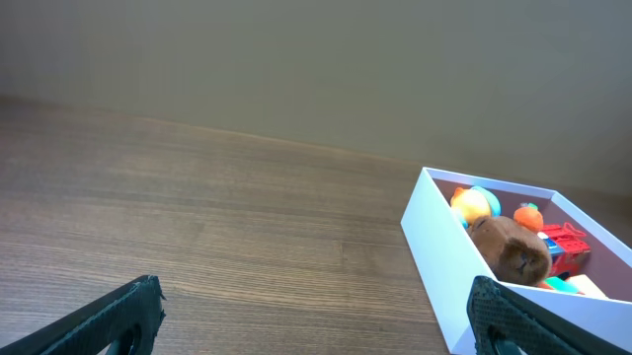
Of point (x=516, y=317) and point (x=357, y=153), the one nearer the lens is point (x=516, y=317).
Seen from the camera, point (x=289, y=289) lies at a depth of 0.312 meters.
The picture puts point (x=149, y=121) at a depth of 0.574 meters.
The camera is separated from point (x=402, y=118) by 0.611 meters.
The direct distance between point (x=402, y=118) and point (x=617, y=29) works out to 0.381 meters.
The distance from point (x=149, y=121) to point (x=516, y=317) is 0.625 meters.
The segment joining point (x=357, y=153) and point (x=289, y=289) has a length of 0.369 meters.
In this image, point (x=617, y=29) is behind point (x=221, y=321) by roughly 0.271 meters.
